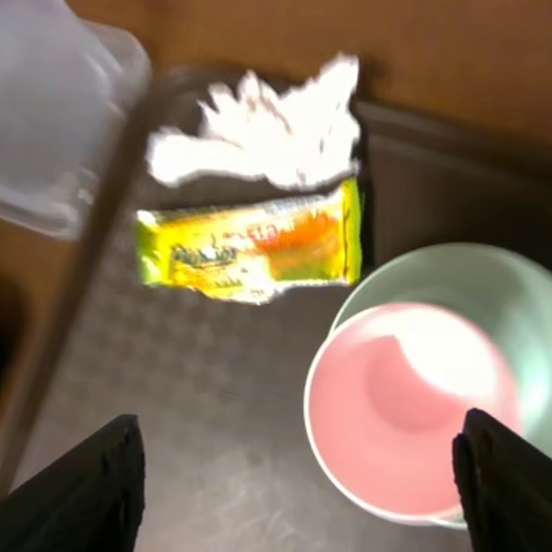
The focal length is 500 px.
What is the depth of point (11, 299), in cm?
32.7
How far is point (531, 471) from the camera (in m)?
0.071
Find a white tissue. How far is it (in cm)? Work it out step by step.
Position in the image: (281, 138)
Opposite edges: (148, 155), (353, 117)
Size in the image = √((353 - 148)² + (155 - 117)²) = 208 px
Real size ≈ 11.7 cm
Distance from the camera = focal length · real size / size in the image = 500 · 11.7 / 208 = 28.1 cm
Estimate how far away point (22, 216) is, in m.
0.331
